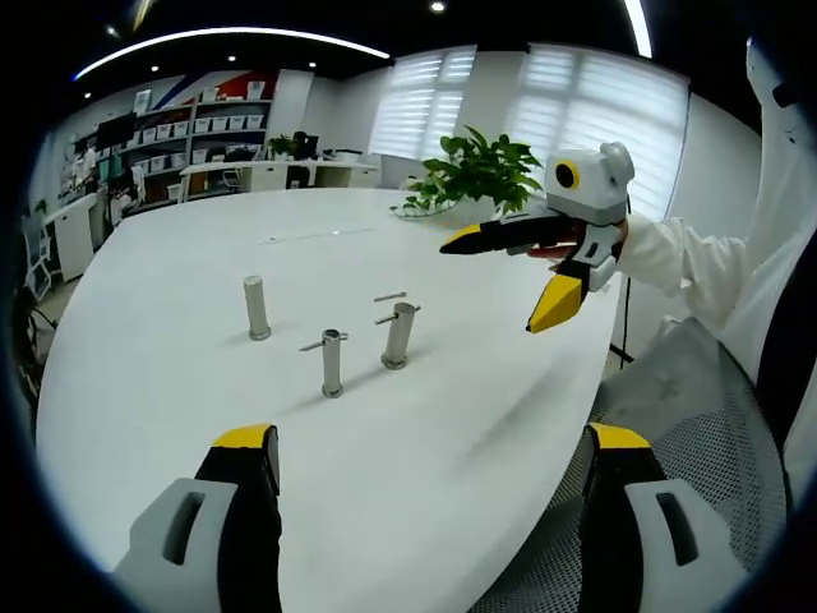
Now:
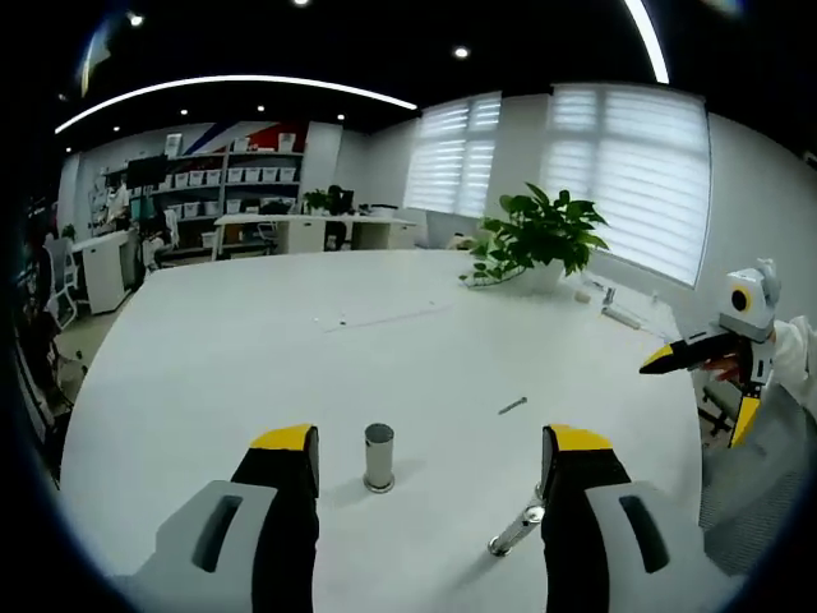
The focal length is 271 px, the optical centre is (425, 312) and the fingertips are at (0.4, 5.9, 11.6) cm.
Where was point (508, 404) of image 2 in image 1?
[387, 295]
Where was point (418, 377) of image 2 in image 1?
[319, 273]
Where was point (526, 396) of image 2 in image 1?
[407, 291]
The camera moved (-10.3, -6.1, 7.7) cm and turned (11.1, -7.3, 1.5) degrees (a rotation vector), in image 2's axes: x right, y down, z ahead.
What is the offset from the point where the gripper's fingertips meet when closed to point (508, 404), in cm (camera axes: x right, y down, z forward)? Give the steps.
Same point in image 1: (387, 295)
Lens distortion: too large to triangulate
Estimated depth ≈ 30.7 cm
Right of the camera ≈ 10.1 cm
Down from the camera ≈ 11.2 cm
Offset = (right, down, depth) - fingertips = (10.1, 11.2, 30.7) - (0.4, 5.9, 11.6) = (9.7, 5.3, 19.1) cm
If I closed now, would that point be between the fingertips? no
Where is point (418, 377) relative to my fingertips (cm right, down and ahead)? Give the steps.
Same point in image 1: (319, 273)
Lens distortion: too large to triangulate
Estimated depth ≈ 33.7 cm
Right of the camera ≈ -1.0 cm
Down from the camera ≈ 8.2 cm
Offset = (right, down, depth) - fingertips = (-1.0, 8.2, 33.7) - (0.4, 5.9, 11.6) = (-1.4, 2.3, 22.1) cm
If I closed now, would that point be between the fingertips? no
